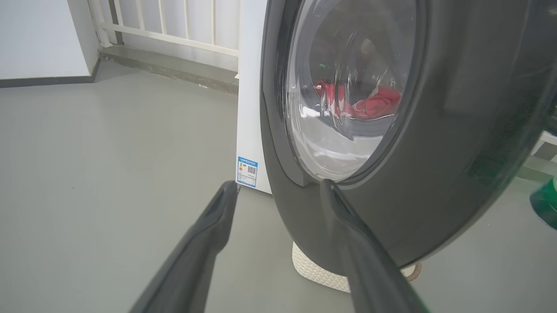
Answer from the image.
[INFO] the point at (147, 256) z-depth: 51 centimeters.
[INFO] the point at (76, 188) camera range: 61 centimeters.
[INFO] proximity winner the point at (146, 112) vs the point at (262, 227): The point at (262, 227).
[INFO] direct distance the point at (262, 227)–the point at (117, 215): 40 centimeters.
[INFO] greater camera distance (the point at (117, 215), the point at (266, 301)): The point at (117, 215).
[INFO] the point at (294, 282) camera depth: 53 centimeters.
